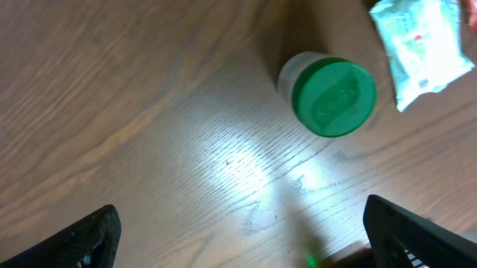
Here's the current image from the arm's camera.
[request] How far does the packet at (416, 22) sit to either side of the jaws in cm?
[reply] 17.3 centimeters right
[request] Along the gripper's axis, how far is the packet at (416, 22) ahead of the jaws in cm?
[reply] 18.4 centimeters
